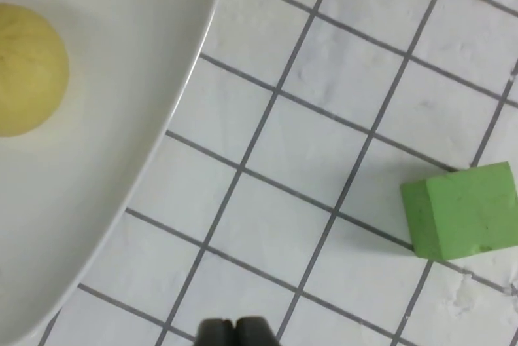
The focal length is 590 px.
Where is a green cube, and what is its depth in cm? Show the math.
Position in the image: (460, 204)
Edges: (454, 172), (472, 254)
Size in the image = √((472 − 454)² + (254 − 172)²) = 84 px
Actual size ≈ 3.2 cm
Depth = focal length × actual size ÷ size in the image = 590 × 3.2 ÷ 84 = 22.5 cm
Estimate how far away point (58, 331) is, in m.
0.258
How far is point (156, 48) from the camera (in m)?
0.261
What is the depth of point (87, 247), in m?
0.243
